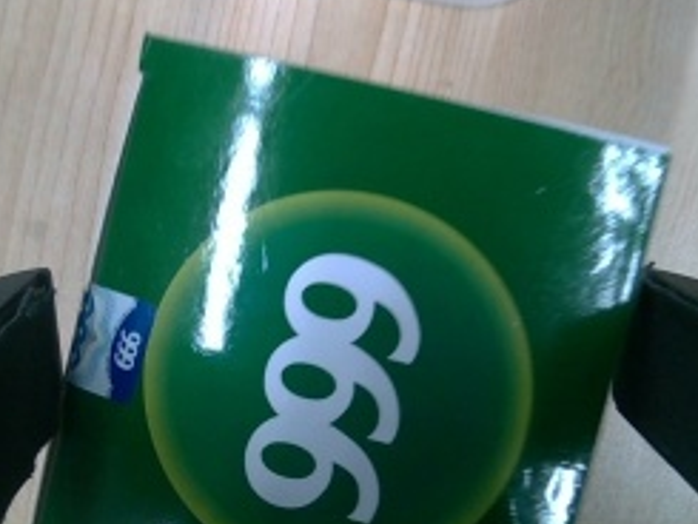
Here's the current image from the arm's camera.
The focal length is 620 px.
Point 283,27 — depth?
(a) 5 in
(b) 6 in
b
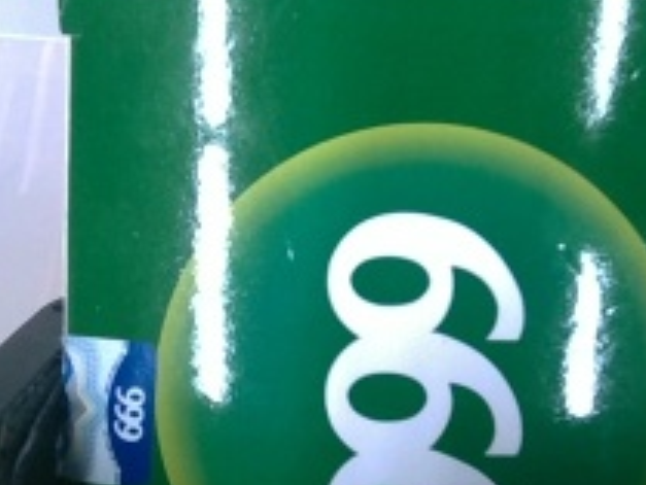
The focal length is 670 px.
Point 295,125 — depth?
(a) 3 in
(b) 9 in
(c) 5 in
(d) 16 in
a
